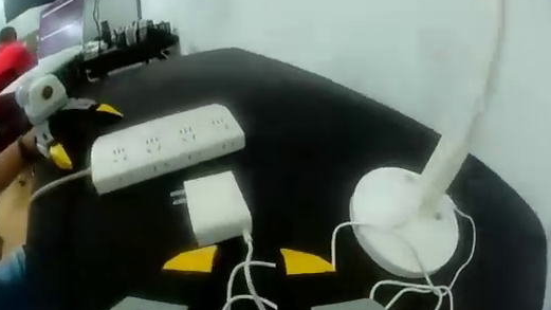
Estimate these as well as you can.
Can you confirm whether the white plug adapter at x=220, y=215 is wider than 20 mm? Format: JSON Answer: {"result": true}
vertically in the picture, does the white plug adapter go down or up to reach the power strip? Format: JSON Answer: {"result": "up"}
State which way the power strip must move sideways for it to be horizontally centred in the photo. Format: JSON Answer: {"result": "right"}
